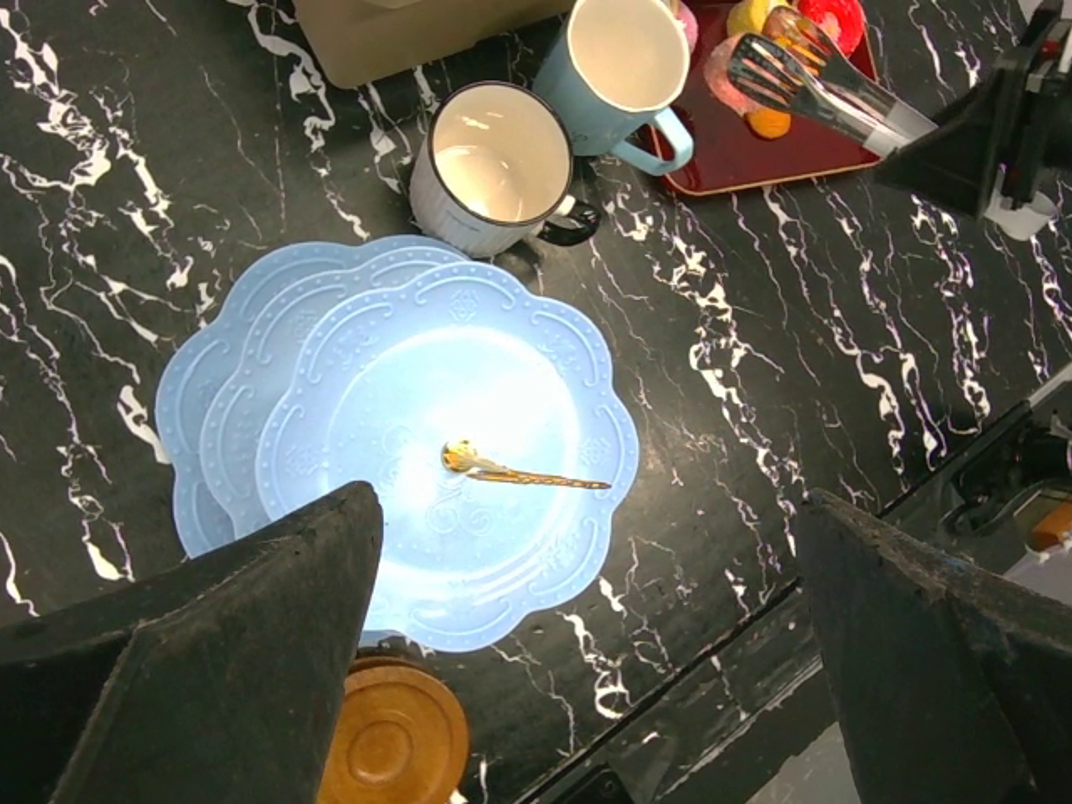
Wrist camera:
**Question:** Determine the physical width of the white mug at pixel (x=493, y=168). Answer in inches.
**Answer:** 4.0 inches

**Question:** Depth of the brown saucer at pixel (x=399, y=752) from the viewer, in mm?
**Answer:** 453 millimeters

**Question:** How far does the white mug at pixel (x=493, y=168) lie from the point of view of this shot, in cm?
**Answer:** 42.8 centimeters

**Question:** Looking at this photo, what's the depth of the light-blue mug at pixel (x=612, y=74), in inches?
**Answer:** 17.5 inches

